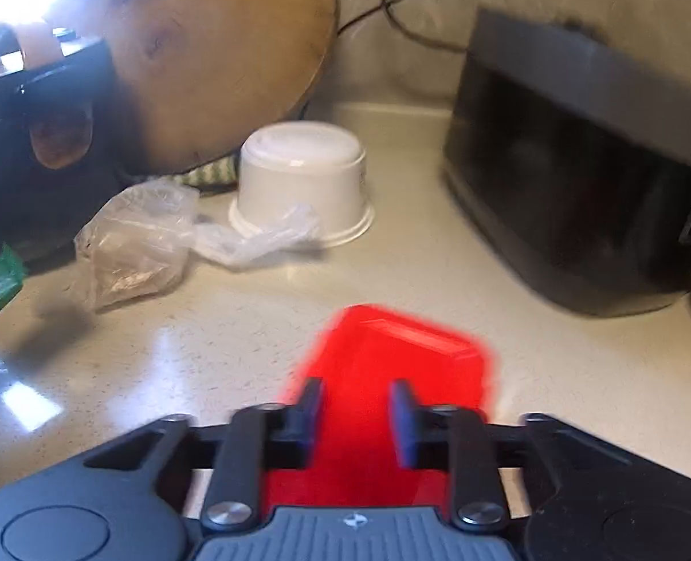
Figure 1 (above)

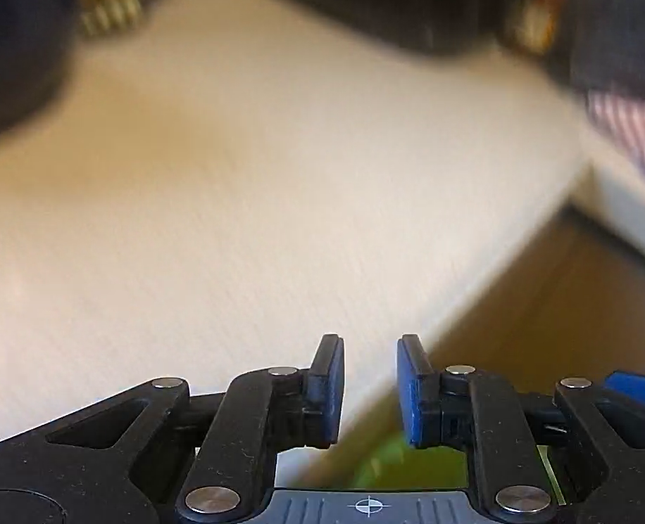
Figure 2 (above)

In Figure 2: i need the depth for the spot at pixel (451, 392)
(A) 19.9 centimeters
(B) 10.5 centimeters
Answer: B
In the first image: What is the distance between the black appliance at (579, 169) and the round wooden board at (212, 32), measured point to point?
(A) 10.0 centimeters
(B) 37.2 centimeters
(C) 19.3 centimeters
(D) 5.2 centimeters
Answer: B
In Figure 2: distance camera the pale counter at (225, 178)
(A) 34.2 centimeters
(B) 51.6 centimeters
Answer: A
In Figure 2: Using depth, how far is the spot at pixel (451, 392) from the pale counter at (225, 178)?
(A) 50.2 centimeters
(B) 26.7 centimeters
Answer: B
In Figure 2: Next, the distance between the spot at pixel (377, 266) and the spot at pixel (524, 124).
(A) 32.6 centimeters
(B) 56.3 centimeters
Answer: A
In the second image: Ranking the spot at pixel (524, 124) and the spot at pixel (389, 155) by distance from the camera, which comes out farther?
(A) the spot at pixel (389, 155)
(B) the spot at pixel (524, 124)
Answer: B
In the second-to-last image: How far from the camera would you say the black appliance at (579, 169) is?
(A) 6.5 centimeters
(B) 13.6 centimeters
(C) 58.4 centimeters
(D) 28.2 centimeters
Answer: D
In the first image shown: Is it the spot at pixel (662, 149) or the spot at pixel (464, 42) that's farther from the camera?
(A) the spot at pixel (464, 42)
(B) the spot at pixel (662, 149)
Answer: A
